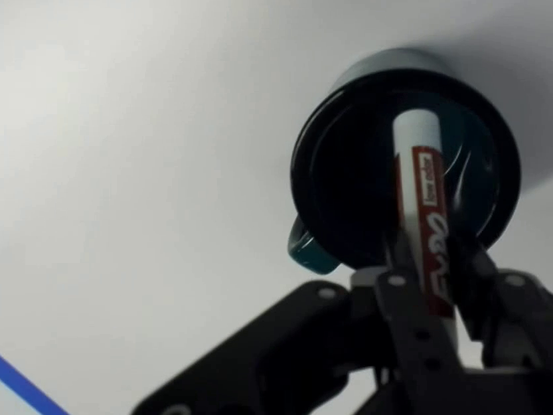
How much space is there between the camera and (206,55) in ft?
0.973

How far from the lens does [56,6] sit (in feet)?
0.985

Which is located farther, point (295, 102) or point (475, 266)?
point (295, 102)

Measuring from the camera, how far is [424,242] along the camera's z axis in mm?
160

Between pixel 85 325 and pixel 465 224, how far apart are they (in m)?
0.322

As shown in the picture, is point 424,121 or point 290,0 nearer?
point 424,121

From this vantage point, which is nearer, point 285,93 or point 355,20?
point 355,20

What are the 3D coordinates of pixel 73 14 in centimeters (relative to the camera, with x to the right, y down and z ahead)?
(-11.7, -11.2, 30.0)

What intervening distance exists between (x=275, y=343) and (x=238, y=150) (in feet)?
0.752

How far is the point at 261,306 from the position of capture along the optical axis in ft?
1.232

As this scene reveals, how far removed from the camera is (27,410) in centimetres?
47.5

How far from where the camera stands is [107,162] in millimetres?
342

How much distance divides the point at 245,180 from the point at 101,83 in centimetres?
10.5

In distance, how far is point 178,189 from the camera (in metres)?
0.342

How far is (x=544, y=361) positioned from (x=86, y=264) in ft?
1.168

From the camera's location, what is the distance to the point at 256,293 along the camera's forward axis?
371 mm

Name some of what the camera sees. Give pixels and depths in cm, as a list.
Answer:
- marker [426,178]: 17.3 cm

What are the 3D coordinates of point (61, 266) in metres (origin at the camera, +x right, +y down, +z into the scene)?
(-0.160, 0.045, 0.391)
